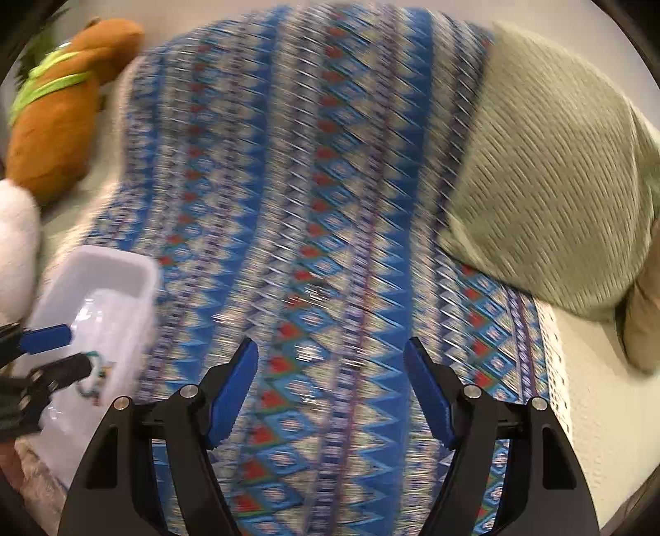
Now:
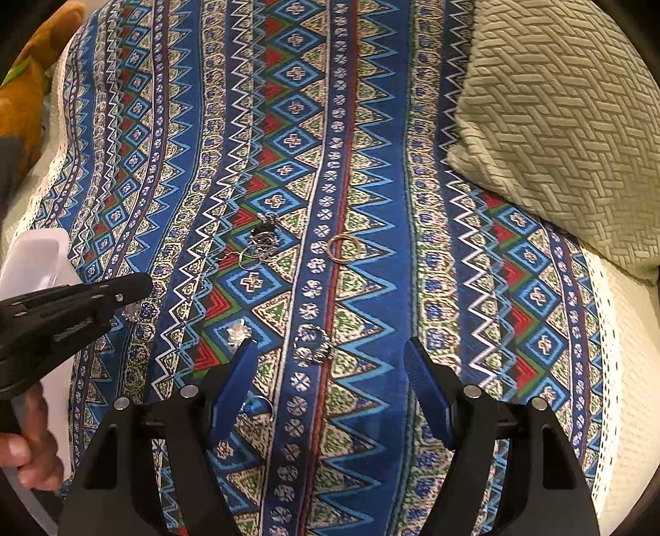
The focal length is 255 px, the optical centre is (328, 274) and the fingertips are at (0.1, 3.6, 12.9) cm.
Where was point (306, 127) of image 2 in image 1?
[345, 212]
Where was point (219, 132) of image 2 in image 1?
[278, 204]
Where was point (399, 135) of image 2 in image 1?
[407, 223]
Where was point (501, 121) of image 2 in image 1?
[477, 214]
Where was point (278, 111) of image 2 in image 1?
[325, 197]
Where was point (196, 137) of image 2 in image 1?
[258, 203]
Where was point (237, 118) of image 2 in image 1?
[293, 196]
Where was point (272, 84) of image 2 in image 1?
[322, 175]
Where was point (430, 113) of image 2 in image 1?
[430, 206]
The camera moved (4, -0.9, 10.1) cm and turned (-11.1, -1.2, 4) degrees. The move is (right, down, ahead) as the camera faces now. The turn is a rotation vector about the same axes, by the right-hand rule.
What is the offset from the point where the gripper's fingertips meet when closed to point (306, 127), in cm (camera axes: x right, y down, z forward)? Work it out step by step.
In image 1: (345, 212)
Lens distortion: too large to triangulate
Estimated depth ~ 21.0 cm
Right of the camera ~ -2.1 cm
Down from the camera ~ -13.8 cm
From the fingertips = (right, down, depth) - fingertips = (-2.1, -13.8, 21.0) - (0.1, 3.6, 12.9) = (-2.2, -17.4, 8.1) cm
Between the fingers? no
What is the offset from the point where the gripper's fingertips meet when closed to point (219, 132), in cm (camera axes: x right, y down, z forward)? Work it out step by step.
In image 1: (278, 204)
Lens distortion: too large to triangulate
Estimated depth ~ 21.1 cm
Right of the camera ~ -11.1 cm
Down from the camera ~ -14.4 cm
From the fingertips = (right, down, depth) - fingertips = (-11.1, -14.4, 21.1) - (0.1, 3.6, 12.9) = (-11.2, -18.0, 8.2) cm
Between the fingers? no
